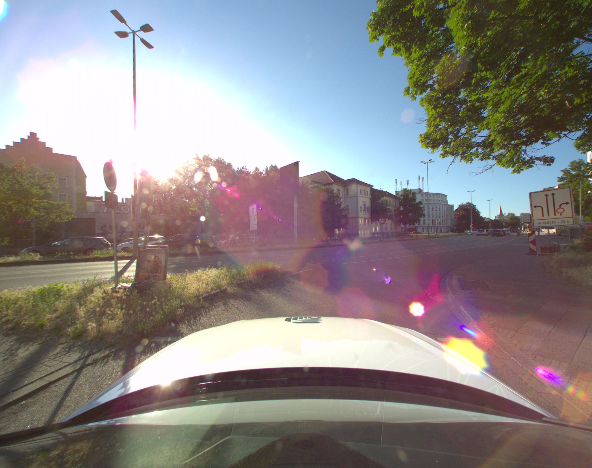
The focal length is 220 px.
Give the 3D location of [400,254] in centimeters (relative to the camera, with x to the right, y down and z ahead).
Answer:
(636, 139, 1409)

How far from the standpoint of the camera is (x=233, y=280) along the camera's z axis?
20.1 feet

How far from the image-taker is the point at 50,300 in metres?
4.42

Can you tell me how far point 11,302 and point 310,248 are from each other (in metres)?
16.1

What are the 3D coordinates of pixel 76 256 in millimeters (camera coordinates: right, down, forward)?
(-13259, 1373, 13138)

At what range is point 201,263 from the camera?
11.2m

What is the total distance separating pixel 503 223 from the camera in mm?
13360

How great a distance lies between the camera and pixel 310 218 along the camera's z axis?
37.8m

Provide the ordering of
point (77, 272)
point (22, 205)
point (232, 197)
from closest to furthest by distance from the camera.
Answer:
1. point (77, 272)
2. point (22, 205)
3. point (232, 197)

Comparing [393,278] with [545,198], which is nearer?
[393,278]

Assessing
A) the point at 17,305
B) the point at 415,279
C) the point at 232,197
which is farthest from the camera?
the point at 232,197

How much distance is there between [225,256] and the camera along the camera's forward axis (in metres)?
13.9

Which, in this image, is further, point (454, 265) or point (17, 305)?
point (454, 265)

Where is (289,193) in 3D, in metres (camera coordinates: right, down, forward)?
(-0.91, -3.43, 19.48)

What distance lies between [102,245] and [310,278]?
15.9 meters

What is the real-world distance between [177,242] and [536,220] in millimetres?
23195

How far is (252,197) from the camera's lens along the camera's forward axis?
115ft

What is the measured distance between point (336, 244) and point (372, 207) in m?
37.7

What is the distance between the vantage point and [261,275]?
23.9 ft

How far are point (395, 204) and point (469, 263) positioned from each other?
234 ft

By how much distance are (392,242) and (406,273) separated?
19.4 meters

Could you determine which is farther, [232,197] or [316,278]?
[232,197]

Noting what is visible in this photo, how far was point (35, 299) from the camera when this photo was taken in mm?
4382
